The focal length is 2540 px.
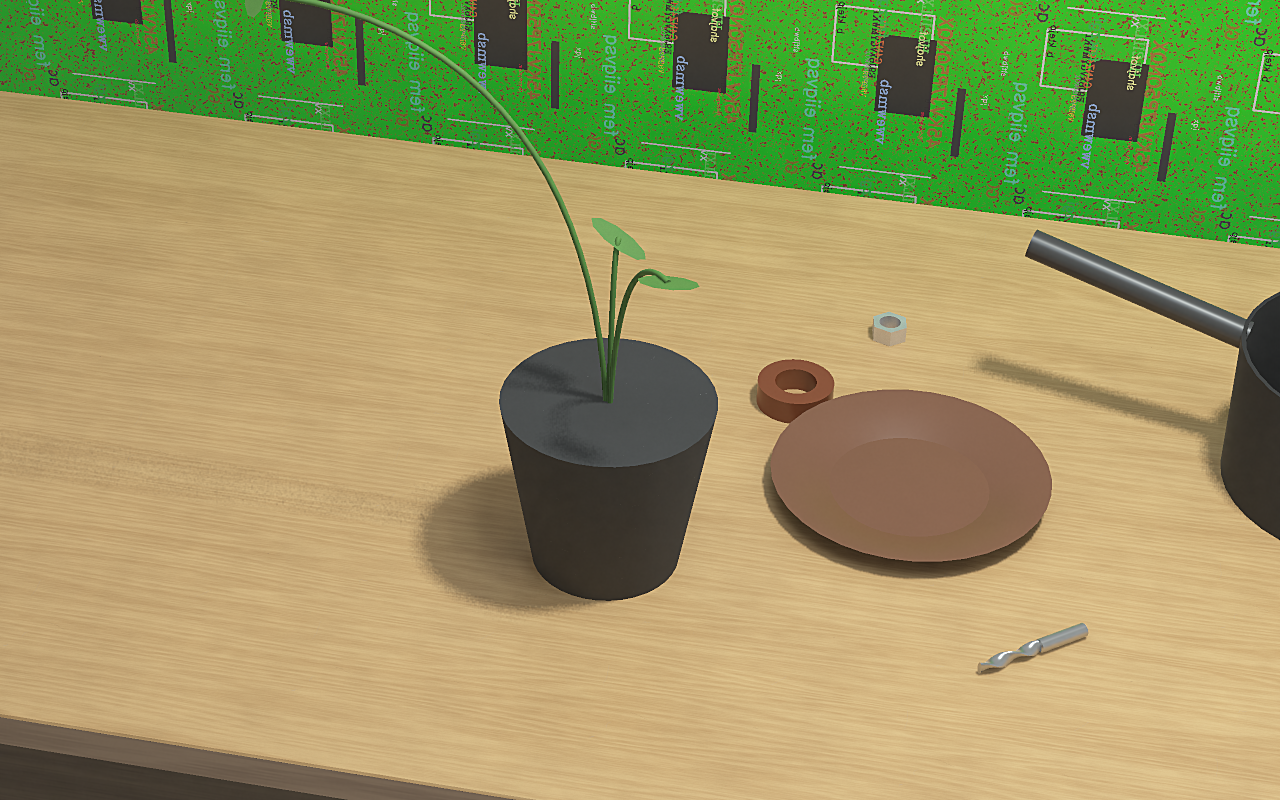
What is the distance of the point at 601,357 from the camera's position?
169.5cm

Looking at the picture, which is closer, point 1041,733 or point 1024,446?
point 1041,733

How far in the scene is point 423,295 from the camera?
205.4 centimetres

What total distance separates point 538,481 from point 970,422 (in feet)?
1.27

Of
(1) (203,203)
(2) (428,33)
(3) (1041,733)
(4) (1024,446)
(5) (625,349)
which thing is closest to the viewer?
(3) (1041,733)

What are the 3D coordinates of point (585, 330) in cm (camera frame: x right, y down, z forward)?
(-4.3, -5.5, 201.9)

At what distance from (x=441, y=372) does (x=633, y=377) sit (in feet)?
0.90

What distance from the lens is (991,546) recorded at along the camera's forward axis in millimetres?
1786

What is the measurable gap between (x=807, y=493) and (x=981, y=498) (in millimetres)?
128

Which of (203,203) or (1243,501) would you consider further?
(203,203)

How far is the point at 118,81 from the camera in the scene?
7.871 feet

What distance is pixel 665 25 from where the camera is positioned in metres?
2.25

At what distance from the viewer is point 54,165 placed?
2.20 m

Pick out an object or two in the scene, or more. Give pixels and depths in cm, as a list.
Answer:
- nut (889, 329): 200.7 cm
- plate (911, 475): 187.0 cm

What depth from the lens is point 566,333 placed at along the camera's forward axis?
2.02 meters

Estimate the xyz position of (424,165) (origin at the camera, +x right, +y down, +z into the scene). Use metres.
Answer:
(-0.188, -0.205, 2.218)

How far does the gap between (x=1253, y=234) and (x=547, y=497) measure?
0.85 meters

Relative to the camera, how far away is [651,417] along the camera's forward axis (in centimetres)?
170.2
